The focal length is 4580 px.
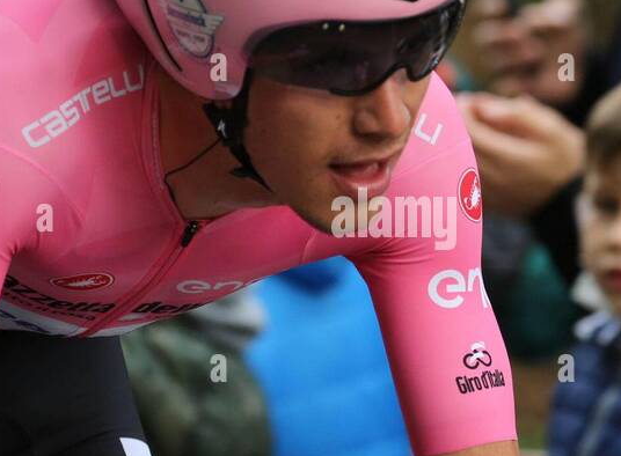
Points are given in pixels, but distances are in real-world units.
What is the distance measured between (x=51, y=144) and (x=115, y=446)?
1665 millimetres

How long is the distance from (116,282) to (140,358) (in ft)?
9.09

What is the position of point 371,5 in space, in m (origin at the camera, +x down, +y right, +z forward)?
(-0.30, 0.08, 6.21)

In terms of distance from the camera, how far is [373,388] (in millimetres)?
10059

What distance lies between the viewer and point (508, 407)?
23.6ft

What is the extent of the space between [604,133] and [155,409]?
1.60 meters

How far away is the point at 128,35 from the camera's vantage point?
6.92 m

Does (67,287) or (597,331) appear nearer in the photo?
(67,287)

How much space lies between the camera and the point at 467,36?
90.6 feet

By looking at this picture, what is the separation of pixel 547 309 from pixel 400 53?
20.1 feet

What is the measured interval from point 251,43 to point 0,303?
3.97 feet

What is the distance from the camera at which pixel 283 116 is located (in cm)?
648

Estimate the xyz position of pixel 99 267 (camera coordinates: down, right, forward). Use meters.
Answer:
(0.06, -0.32, 7.05)

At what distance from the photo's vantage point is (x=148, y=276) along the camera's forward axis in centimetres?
723

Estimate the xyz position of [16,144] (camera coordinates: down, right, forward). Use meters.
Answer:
(-0.12, -0.42, 6.49)

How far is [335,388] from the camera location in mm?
9974

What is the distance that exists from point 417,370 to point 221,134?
61cm

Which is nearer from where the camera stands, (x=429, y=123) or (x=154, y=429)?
(x=429, y=123)

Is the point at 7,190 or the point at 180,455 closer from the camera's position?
the point at 7,190

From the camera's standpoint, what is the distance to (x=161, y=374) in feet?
32.5

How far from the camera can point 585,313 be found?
488 inches
